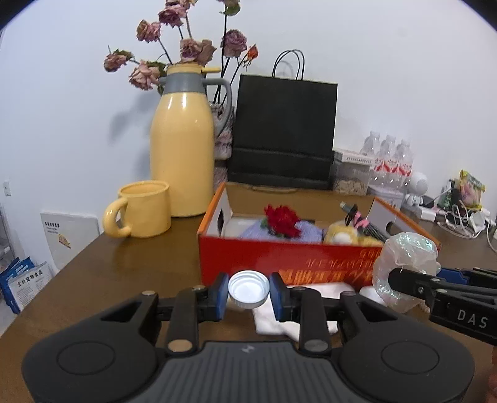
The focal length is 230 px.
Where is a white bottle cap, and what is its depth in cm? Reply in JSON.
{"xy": [248, 287], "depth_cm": 13.8}
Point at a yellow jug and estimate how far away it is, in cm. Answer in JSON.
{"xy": [183, 157], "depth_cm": 41.7}
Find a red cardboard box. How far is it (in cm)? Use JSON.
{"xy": [280, 260], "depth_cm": 24.6}
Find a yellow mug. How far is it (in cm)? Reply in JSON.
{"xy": [142, 209], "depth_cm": 35.0}
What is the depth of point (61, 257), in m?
0.884
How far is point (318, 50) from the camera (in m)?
0.532
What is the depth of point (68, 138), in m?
0.666
